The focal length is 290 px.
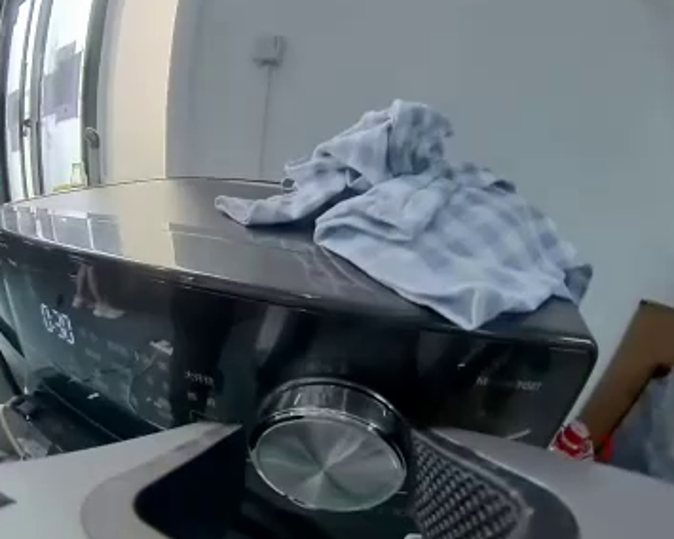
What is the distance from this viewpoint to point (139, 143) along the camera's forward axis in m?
1.24

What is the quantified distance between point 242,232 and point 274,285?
52 millimetres

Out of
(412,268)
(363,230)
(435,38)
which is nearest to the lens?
(412,268)

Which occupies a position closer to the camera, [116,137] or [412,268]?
[412,268]

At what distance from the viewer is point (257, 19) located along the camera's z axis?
2.219 feet

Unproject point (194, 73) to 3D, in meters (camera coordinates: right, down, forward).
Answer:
(-0.454, -0.637, 0.766)

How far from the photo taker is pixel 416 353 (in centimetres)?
9.9

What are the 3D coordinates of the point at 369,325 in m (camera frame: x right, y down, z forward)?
(0.011, 0.020, 0.099)

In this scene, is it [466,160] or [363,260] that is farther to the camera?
[466,160]

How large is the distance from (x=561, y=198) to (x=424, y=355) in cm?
83.8

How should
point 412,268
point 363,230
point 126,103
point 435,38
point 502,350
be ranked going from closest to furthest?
point 502,350 < point 412,268 < point 363,230 < point 435,38 < point 126,103

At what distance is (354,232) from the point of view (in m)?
0.14

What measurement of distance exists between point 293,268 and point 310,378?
4.8 cm

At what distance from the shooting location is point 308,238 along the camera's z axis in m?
0.16

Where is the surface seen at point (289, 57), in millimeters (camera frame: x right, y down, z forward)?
(-131, -598, 702)

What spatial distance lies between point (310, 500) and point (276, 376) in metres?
0.06

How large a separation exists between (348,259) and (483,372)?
0.08 metres

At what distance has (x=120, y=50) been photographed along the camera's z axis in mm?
1083

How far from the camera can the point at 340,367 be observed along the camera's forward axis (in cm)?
11.2

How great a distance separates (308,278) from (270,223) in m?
0.08

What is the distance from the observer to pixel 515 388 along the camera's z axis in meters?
0.10

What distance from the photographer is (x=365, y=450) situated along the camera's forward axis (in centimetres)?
9.6

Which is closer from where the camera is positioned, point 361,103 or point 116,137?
point 361,103
